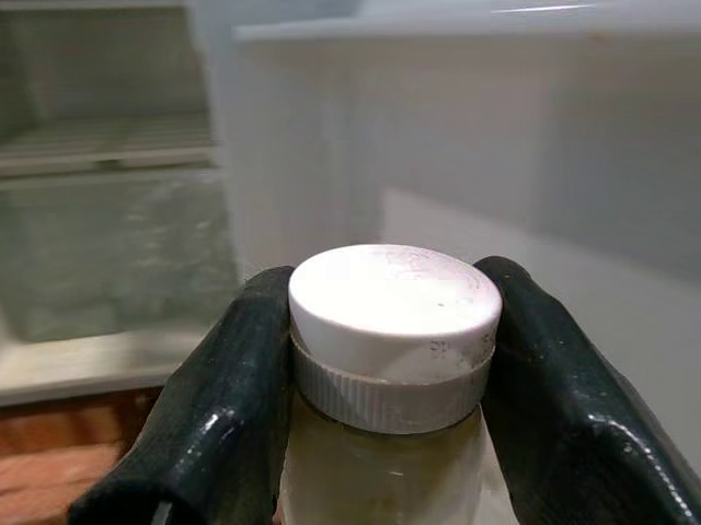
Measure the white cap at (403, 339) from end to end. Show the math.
Physical span ≈ 3.1 cm
Endpoints: (294, 339), (493, 339)
Span in the image = 493 − 294 = 199 px
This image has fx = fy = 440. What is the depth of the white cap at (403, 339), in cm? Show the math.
Depth = focal length × physical span / span in the image = 440 × 3.1 / 199 = 6.9 cm
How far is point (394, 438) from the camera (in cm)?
6.8
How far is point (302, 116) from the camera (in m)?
0.330
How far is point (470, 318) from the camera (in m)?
0.067
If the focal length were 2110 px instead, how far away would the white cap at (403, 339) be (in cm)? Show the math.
Depth = focal length × physical span / span in the image = 2110 × 3.1 / 199 = 32.9 cm
